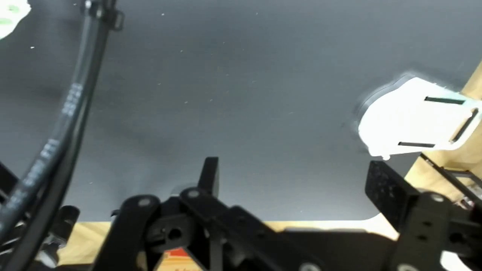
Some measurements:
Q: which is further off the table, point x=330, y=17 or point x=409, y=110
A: Point x=409, y=110 is higher.
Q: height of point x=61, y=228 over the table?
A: It's 21.5 centimeters up.
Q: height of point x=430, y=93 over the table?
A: Its height is 3.7 centimeters.
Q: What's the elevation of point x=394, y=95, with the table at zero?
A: Its height is 2.8 centimeters.
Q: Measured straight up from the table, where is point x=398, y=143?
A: It's 3.9 centimeters up.
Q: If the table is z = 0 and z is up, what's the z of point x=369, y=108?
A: Its height is 2.2 centimeters.
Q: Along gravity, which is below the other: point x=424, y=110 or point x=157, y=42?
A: Point x=157, y=42 is lower.
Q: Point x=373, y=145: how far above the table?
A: Its height is 3.5 centimeters.
